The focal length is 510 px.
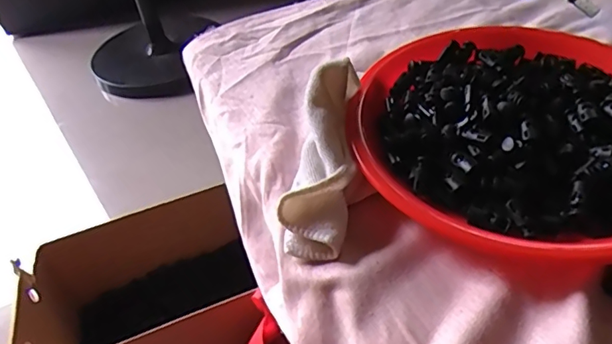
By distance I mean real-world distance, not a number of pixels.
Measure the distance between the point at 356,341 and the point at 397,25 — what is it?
361 millimetres

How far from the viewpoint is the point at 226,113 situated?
0.457 m

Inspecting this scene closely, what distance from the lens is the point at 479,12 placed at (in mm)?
534

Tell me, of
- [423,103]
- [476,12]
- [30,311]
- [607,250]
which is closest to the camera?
[607,250]

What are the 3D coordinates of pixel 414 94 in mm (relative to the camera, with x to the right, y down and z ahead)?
(90, -65, 419)

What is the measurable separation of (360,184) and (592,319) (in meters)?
0.165

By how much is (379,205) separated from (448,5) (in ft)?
1.004

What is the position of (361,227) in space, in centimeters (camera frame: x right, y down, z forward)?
(3.8, 3.7, 34.3)

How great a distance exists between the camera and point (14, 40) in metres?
1.679

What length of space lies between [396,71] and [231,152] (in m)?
0.159

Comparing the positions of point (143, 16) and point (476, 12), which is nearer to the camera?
point (476, 12)

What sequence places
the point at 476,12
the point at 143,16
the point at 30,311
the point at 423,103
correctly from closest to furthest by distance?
the point at 423,103 → the point at 476,12 → the point at 30,311 → the point at 143,16

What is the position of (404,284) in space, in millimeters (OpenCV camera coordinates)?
(61, 70, 315)

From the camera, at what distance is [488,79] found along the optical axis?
401 millimetres

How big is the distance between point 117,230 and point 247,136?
0.481 meters

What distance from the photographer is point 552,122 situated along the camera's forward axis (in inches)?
14.28

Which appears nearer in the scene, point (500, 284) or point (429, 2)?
point (500, 284)

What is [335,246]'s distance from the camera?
330 millimetres

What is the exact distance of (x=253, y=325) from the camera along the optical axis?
66.6cm

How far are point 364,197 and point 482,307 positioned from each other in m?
0.110

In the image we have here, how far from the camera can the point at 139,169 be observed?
1.251 metres

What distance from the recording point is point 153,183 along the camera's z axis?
1.287 m

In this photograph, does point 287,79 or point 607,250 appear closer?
point 607,250
